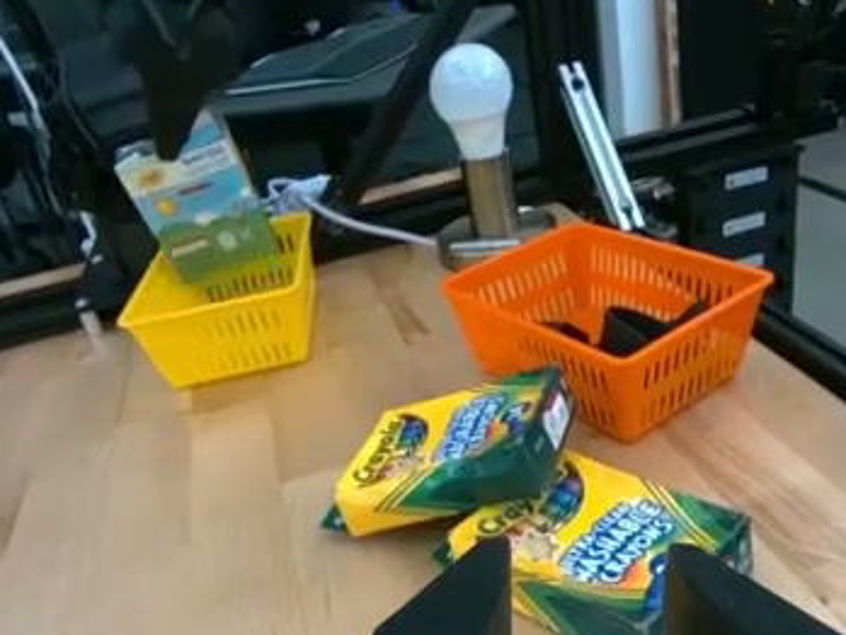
- Estimate depth: the yellow basket located at [219, 333].
- About 49.2cm from the camera.
- How far in front of the tool tip does the orange basket located at [590, 270] sit along the gripper's axis, ignoring sideways offset?
- 40.7cm from the fingertips.
- In this wrist-cam shot, is the yellow basket located at [219, 333] right of the fingers?
- No
- How far across, left or right, is the orange basket located at [590, 270] from the jaws?
- 4.0cm right, approximately.
